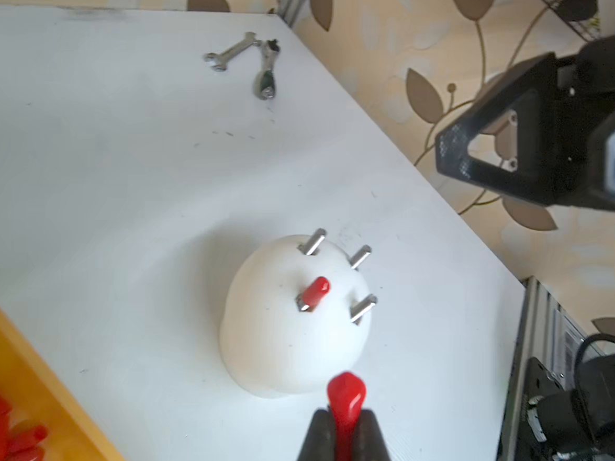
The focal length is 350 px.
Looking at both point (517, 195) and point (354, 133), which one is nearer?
point (517, 195)

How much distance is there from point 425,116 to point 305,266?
546mm

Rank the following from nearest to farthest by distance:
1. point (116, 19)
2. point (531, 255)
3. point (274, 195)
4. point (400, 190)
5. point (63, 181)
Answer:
1. point (63, 181)
2. point (274, 195)
3. point (116, 19)
4. point (400, 190)
5. point (531, 255)

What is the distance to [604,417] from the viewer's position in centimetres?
35.3

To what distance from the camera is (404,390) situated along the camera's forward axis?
0.38 m

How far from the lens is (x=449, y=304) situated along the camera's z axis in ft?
1.61

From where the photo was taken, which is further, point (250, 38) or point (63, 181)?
point (250, 38)

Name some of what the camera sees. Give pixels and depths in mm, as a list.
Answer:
- red cap [315,290]: 225 mm
- loose sleeves [12,447]: 222 mm

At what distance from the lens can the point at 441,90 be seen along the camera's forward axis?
645 mm

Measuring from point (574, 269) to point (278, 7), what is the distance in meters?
0.77

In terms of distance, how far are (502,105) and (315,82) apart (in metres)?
0.53

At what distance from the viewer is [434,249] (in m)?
0.55

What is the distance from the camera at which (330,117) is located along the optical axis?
0.60 m

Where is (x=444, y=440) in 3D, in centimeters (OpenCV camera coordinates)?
(14.9, 21.2, 36.4)

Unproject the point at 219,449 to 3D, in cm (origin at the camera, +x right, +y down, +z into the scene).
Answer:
(-6.3, 15.2, 27.0)

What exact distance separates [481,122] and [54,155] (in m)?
0.35

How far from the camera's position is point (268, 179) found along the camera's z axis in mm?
448

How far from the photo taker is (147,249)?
0.33m
